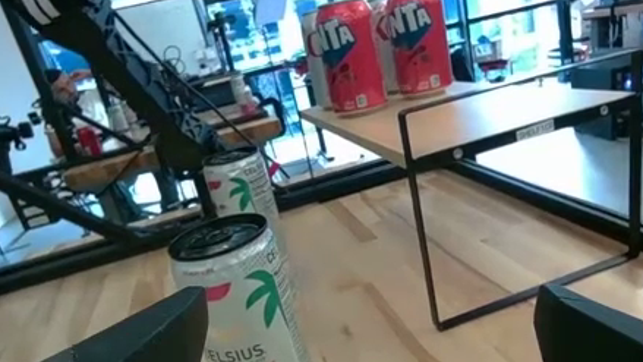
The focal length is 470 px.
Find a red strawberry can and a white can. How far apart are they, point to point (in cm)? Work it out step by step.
Red strawberry can: pixel (416, 6), depth ≈ 51.8 cm
White can: pixel (227, 261), depth ≈ 21.8 cm
Gap in the image plane ≈ 29.7 cm
Depth gap = 51.8 − 21.8 = 30.0 cm
Distance = √(gap in the image plane² + depth gap²) = √(29.7² + 30.0²) = 42.2 cm
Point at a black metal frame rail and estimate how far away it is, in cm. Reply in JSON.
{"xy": [448, 157], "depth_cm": 33.2}
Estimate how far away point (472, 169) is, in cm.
71.0
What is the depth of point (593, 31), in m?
3.302
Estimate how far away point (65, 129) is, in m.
1.436
